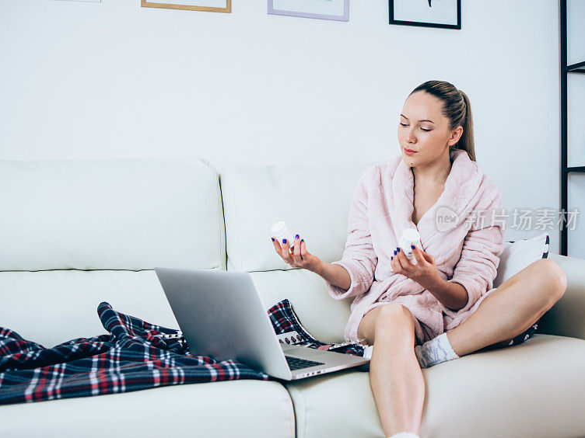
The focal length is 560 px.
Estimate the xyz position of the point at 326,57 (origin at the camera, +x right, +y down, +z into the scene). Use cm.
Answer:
(12, -57, 198)

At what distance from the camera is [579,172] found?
227cm

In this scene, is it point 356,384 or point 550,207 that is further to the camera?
point 550,207

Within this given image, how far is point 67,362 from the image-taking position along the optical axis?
42.9 inches

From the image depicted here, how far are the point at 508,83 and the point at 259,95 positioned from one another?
101 centimetres

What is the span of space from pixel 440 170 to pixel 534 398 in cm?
66

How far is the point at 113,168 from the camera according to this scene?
1.55m

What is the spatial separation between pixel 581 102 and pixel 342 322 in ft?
4.91

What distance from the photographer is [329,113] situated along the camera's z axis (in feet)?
6.53

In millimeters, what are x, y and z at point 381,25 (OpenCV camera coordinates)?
(324, -706, 2033)

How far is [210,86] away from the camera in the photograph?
1.86m

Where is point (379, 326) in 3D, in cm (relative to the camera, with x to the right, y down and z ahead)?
(18, 22, 116)

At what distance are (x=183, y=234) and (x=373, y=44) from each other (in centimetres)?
102

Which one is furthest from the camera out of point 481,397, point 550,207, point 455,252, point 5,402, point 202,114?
point 550,207

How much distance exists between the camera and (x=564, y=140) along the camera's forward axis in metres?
2.24

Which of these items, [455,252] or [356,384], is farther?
[455,252]

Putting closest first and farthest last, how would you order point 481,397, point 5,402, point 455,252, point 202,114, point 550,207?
point 5,402, point 481,397, point 455,252, point 202,114, point 550,207

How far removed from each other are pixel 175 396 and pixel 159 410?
36mm

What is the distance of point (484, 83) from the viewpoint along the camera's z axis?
216cm

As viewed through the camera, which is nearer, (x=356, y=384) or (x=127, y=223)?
(x=356, y=384)

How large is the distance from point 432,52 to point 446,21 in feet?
0.42

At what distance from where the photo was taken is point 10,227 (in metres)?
1.41

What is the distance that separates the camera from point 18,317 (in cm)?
135
